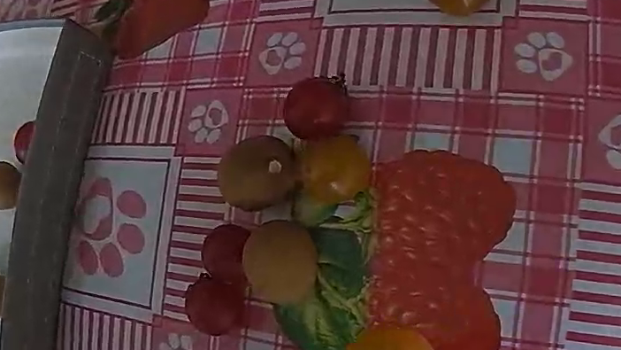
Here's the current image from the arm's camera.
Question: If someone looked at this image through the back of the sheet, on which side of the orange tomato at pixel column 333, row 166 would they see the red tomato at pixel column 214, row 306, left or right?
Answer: right

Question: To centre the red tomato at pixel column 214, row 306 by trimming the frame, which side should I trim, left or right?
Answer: right

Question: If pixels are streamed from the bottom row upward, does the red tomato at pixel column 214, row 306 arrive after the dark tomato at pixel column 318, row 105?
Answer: no

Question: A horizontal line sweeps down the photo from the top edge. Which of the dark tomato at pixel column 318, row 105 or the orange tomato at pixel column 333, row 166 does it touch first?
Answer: the dark tomato

